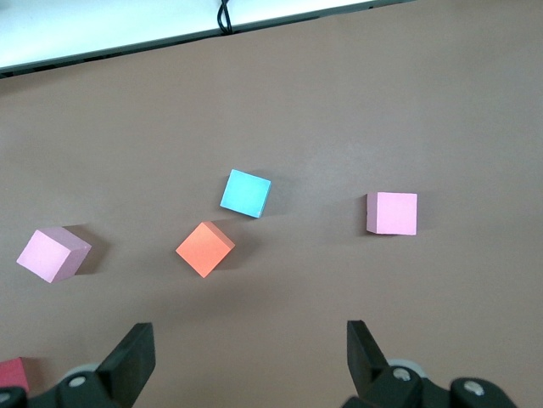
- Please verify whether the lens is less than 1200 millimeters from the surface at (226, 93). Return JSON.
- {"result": true}
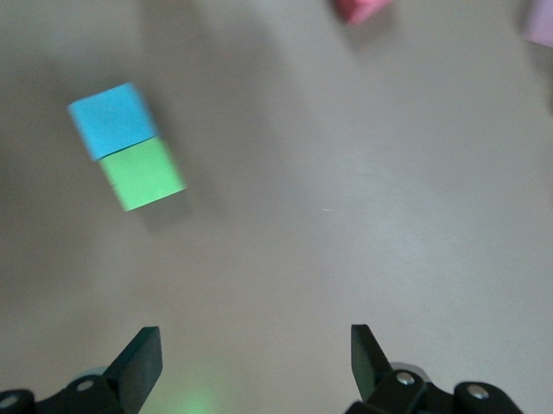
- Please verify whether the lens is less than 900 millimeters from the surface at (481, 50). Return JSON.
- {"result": true}
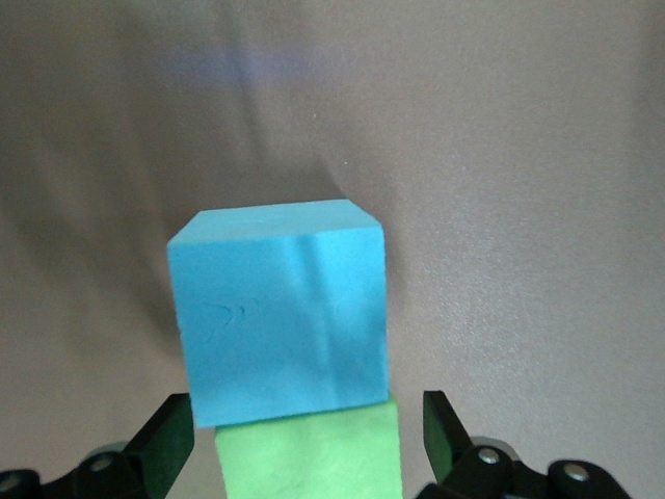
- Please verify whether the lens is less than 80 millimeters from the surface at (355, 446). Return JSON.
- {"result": false}
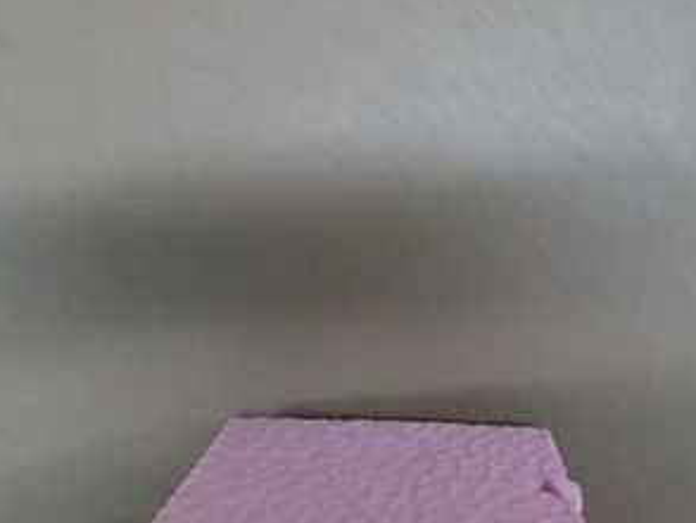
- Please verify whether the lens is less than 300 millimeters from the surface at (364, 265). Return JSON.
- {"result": true}
